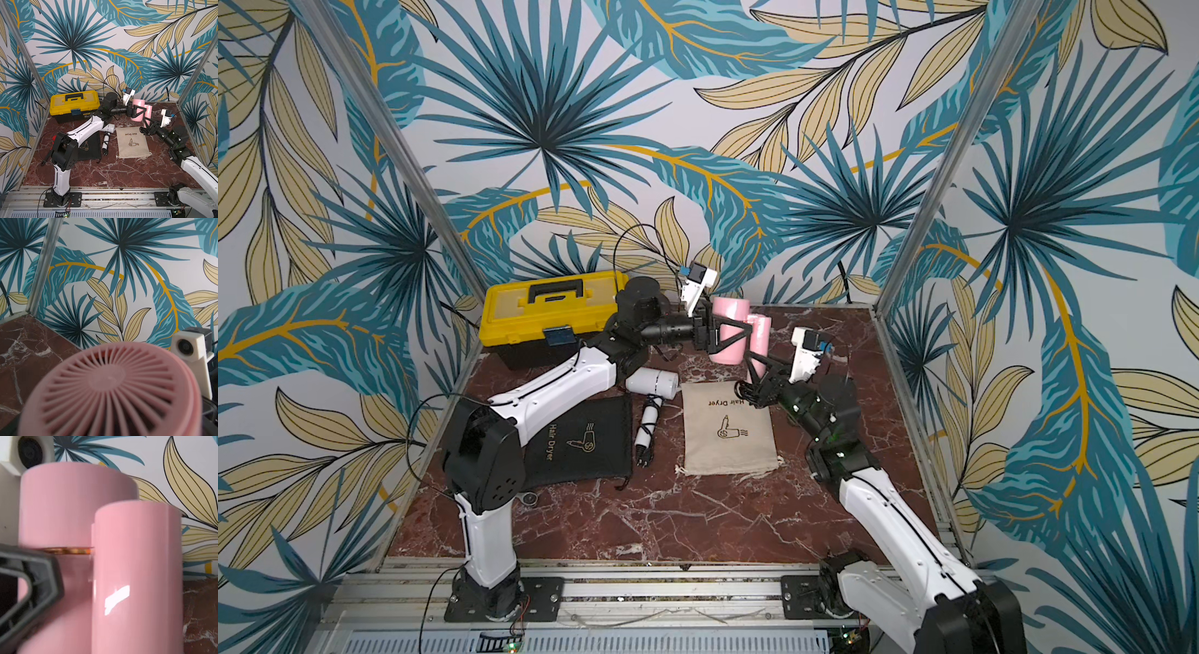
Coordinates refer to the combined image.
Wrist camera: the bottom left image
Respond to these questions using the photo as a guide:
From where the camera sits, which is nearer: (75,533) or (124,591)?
(124,591)

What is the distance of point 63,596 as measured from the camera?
90 millimetres

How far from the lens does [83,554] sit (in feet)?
0.33

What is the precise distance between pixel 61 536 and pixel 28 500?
2.4 cm

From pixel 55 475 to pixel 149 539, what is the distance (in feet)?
0.18

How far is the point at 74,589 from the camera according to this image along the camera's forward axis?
0.321ft

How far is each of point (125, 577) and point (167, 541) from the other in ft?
0.06

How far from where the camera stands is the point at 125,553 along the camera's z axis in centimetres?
7.2

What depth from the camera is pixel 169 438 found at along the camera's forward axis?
18.90 inches

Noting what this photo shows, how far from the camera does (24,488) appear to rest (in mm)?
114

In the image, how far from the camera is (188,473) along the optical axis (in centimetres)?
49.4

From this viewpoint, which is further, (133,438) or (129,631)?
(133,438)

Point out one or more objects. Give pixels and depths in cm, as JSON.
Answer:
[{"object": "barrel", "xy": [55, 512], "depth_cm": 10.1}]

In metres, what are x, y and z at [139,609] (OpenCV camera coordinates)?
(0.010, 0.019, 0.070)

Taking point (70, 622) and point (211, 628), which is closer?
point (70, 622)

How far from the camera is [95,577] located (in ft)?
0.27

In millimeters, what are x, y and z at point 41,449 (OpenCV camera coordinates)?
(-48, -65, 181)

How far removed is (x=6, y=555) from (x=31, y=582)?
0.055 feet
